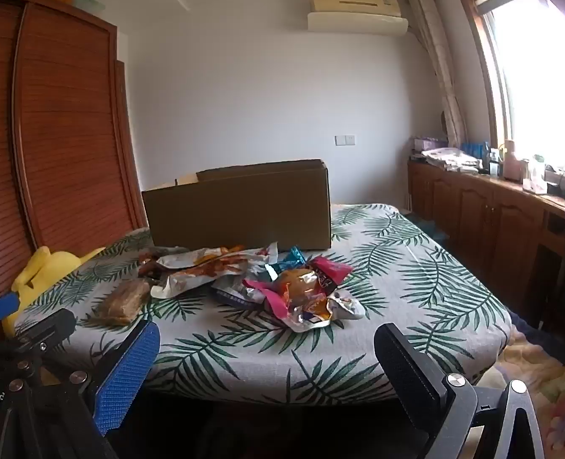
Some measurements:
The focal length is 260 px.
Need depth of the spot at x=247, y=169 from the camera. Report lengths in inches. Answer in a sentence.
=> The estimated depth of the spot at x=247, y=169 from the camera is 23.2 in.
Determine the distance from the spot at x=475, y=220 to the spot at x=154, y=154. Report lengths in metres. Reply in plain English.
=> Straight-line distance, the spot at x=475, y=220 to the spot at x=154, y=154: 2.639 m.
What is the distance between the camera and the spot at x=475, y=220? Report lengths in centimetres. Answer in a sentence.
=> In this image, the depth of the spot at x=475, y=220 is roughly 124.4 cm.
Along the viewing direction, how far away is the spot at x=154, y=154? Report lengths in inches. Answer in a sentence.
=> The z-distance from the camera to the spot at x=154, y=154 is 86.3 in.
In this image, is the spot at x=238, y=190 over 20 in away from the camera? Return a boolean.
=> False
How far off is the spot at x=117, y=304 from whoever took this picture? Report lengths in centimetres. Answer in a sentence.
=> The z-distance from the camera to the spot at x=117, y=304 is 24.6 cm.
